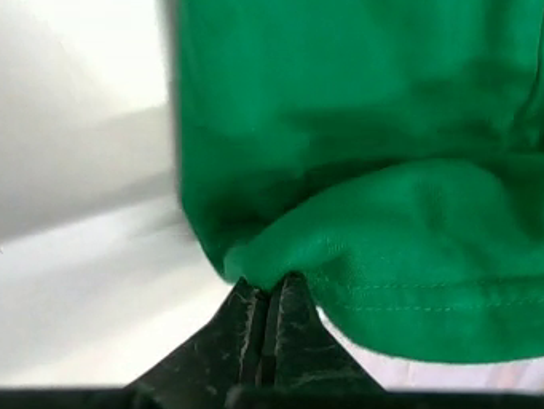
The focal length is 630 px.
Relative to the camera, point x=118, y=75 sits at a depth of 143 mm.
The camera sees point x=182, y=16 at a depth of 139 mm.
In this image, the depth of point x=233, y=325 is roughly 106 mm.
Measured from the camera, point x=530, y=87 is 201 mm away.
In camera coordinates, point x=110, y=248 has a depth of 174 mm.
Going straight from point x=110, y=248 to point x=530, y=87 covers 141 mm.
Measured from the camera, point x=66, y=251 is 168 mm away.
